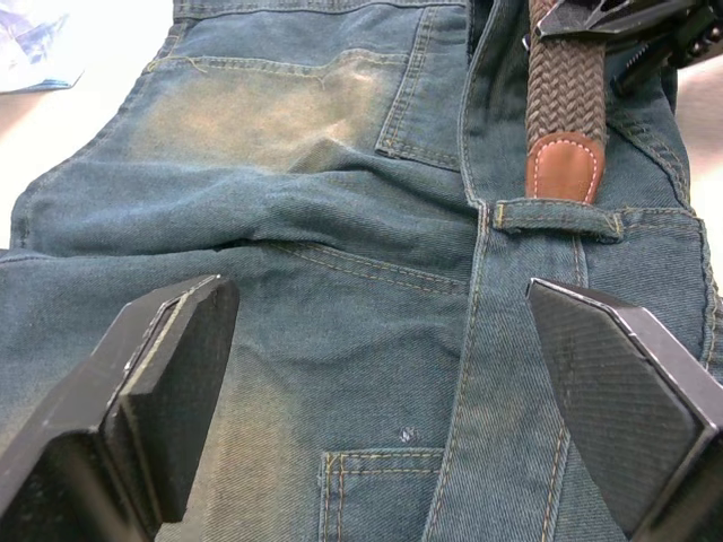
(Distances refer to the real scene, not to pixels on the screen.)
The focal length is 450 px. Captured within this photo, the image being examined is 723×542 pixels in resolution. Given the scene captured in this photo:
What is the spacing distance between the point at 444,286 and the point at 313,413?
2.99 inches

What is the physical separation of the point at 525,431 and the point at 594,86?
0.466 ft

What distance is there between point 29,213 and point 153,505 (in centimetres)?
24.8

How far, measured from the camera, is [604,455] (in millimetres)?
79

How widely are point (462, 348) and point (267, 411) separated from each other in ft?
0.275

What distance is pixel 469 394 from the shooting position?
0.167 metres

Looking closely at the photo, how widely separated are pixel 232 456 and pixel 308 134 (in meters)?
0.172

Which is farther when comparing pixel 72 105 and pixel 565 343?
pixel 72 105

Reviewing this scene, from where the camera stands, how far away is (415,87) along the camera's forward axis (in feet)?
0.812

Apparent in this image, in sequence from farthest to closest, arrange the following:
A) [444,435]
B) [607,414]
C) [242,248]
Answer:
[242,248] → [444,435] → [607,414]

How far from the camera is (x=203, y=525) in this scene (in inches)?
6.67

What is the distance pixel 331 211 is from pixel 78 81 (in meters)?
0.275

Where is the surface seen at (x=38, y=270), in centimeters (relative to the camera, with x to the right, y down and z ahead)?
(-16.5, 0.0, 22.5)

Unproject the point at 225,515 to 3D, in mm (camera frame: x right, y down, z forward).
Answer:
(-52, 94, 170)

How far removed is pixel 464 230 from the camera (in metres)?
0.198

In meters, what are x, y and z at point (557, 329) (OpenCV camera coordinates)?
(0.044, 0.013, 0.099)

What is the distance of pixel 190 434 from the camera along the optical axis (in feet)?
0.252

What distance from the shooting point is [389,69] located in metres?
0.257

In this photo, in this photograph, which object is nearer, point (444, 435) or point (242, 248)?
point (444, 435)

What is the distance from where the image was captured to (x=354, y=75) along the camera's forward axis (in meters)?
0.256

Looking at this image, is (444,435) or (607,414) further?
(444,435)

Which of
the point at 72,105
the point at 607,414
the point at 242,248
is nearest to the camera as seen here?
the point at 607,414

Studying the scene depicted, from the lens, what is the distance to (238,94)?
0.929ft
